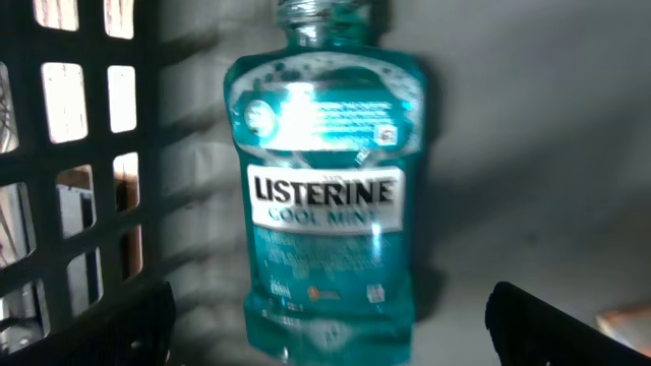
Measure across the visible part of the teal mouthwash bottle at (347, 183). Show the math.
Real size ≈ 6.4 cm
Edges: (242, 183), (414, 183)
Apparent size = 414 - 242 = 172 px
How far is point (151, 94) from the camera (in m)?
0.141
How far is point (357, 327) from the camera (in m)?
0.133
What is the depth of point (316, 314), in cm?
13.2
